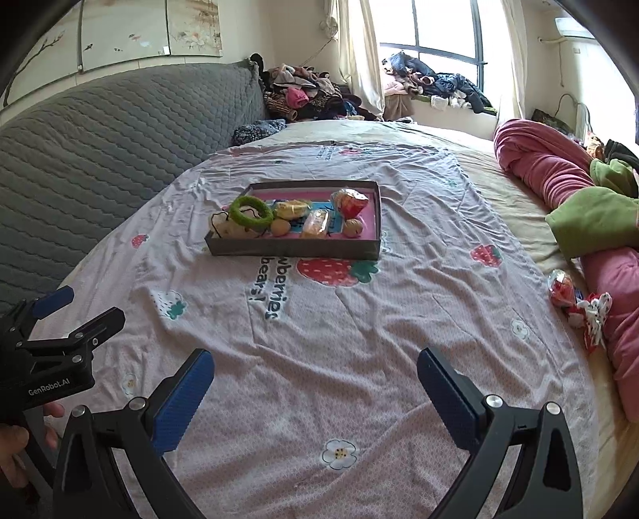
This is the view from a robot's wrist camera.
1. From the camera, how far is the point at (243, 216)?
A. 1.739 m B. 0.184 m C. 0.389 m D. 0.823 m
C.
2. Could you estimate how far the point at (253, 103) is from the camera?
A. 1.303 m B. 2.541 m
A.
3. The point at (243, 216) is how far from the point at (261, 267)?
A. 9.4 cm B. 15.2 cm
A.
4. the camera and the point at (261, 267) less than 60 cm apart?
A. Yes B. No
A.
